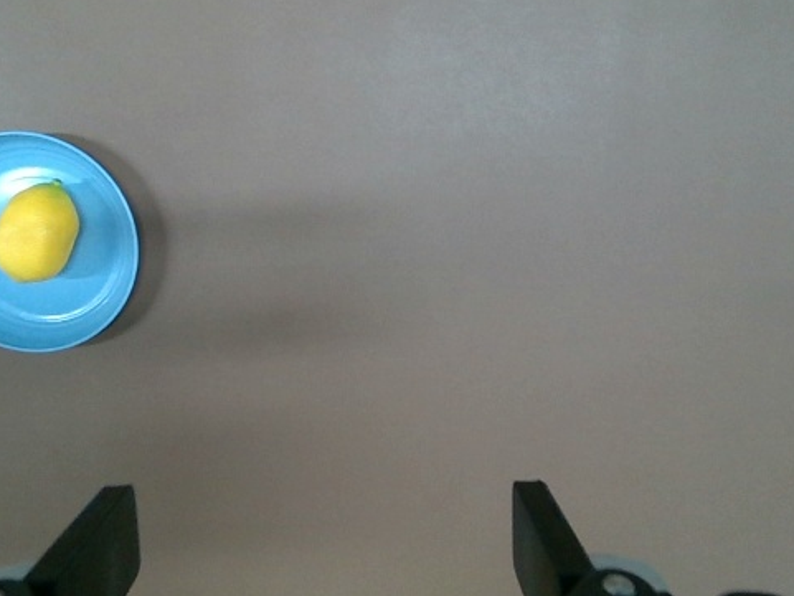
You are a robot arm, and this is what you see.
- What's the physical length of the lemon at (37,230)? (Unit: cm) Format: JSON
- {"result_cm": 8.8}
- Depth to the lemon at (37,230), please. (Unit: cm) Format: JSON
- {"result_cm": 52.1}
